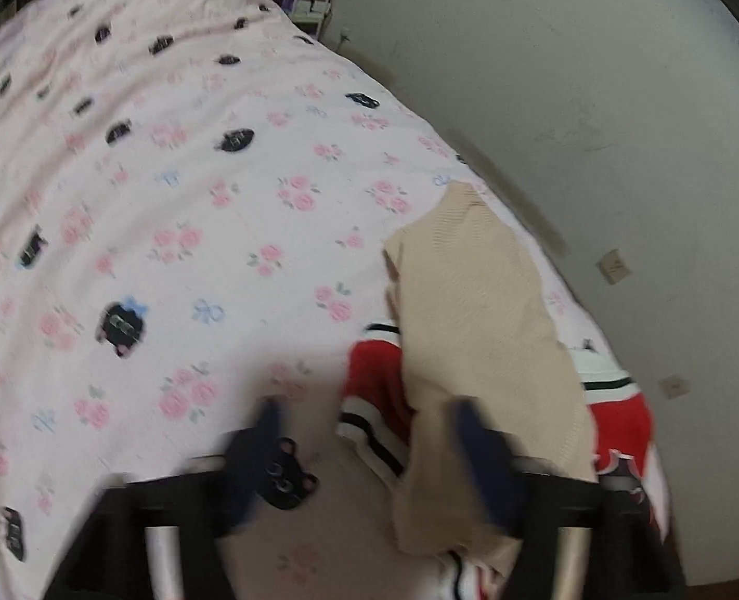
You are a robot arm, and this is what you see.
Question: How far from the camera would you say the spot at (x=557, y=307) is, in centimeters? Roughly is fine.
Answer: Approximately 21 centimeters.

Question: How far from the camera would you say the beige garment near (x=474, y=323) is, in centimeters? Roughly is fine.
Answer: Approximately 14 centimeters.

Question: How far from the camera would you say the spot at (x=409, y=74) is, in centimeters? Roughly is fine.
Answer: Approximately 104 centimeters.

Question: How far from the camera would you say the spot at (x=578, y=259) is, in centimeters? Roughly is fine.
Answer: Approximately 85 centimeters.

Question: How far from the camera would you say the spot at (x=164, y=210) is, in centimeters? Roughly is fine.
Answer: Approximately 16 centimeters.

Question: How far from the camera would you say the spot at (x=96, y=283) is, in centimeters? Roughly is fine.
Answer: Approximately 13 centimeters.

